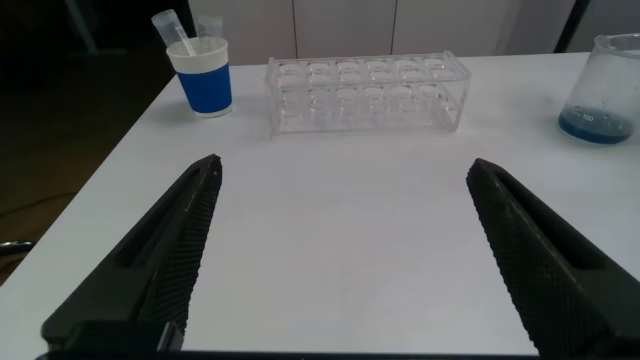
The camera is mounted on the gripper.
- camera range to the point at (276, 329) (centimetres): 23.1
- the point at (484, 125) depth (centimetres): 41.5
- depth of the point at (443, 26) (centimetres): 115.9
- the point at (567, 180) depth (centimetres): 33.2
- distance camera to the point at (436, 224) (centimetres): 29.6
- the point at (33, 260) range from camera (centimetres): 28.3
